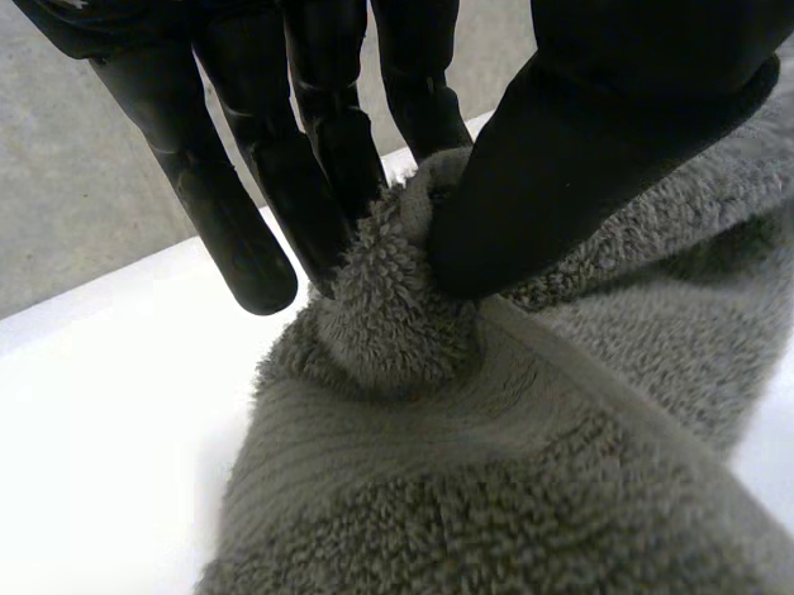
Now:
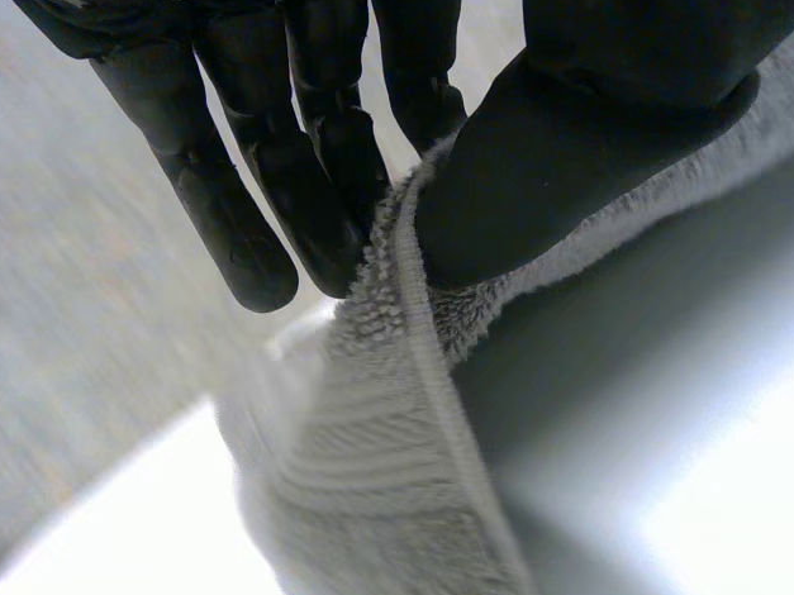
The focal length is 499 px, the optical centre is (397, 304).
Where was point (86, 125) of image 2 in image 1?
out of view
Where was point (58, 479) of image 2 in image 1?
out of view
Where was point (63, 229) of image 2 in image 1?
out of view
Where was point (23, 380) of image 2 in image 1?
out of view
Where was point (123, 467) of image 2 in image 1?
out of view
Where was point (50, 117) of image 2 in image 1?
out of view
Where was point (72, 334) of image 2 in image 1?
out of view
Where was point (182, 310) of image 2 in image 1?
out of view
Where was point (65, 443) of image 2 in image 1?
out of view
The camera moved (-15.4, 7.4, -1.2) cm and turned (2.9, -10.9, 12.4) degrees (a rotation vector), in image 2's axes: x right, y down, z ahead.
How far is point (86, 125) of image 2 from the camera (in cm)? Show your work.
In image 1: out of view, so can't triangulate
Estimated depth: about 50.9 cm
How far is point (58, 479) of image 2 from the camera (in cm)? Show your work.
In image 1: out of view, so can't triangulate
Estimated depth: about 52.3 cm
